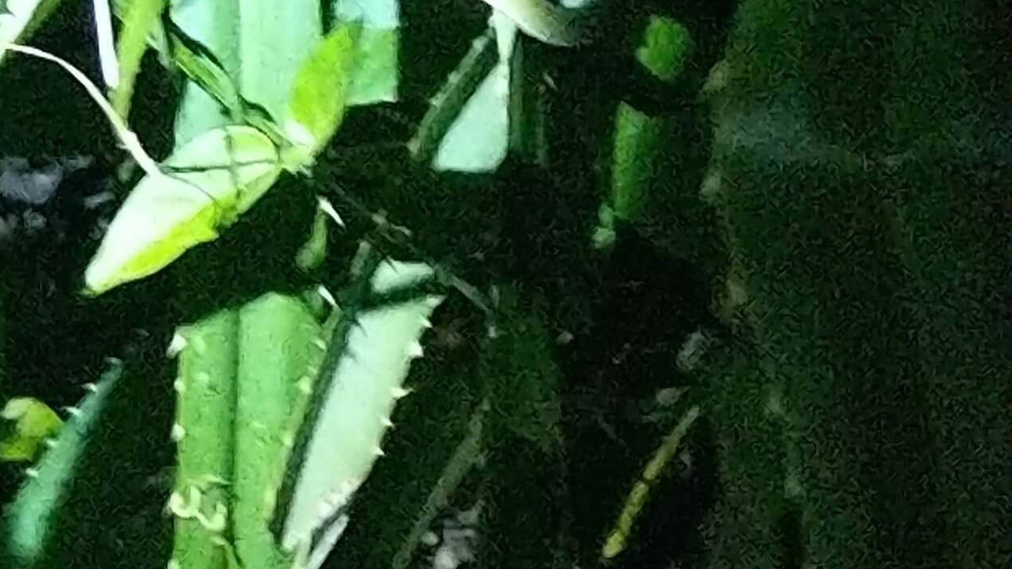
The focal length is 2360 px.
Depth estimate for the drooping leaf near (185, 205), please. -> 85.3 centimeters.
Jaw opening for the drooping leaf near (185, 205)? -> 3.0 centimeters.
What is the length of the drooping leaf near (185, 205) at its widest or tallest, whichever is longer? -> 8.5 centimeters.
